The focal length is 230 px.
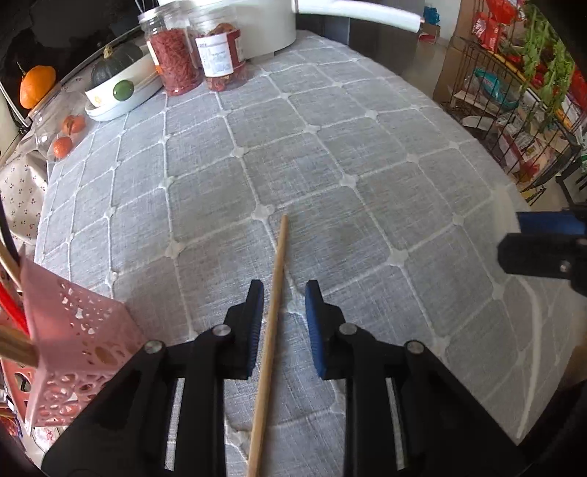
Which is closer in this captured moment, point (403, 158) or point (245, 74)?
point (403, 158)

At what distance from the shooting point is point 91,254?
0.159 meters

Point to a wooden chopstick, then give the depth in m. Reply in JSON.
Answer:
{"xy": [273, 312], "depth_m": 0.131}

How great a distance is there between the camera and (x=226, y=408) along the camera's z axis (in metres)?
0.105

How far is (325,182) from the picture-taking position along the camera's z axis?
17.1 cm

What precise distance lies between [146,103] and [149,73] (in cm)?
5.2

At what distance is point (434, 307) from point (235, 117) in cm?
25.0

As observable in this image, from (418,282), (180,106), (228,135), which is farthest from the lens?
(180,106)

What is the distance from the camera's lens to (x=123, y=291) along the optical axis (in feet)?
0.471

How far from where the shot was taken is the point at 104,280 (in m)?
0.148

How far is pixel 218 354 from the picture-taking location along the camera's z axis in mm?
67

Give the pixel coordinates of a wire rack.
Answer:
(521, 92)

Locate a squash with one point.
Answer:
[112,66]

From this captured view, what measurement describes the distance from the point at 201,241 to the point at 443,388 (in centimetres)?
16.3

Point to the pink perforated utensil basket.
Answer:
[70, 352]

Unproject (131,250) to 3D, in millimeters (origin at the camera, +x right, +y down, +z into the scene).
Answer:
(-127, 17, 158)

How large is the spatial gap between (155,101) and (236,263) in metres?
0.298

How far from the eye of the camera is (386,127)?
195 mm

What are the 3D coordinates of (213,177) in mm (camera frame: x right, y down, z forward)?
(-60, -46, 183)

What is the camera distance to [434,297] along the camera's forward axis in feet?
0.405

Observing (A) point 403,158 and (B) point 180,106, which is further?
(B) point 180,106
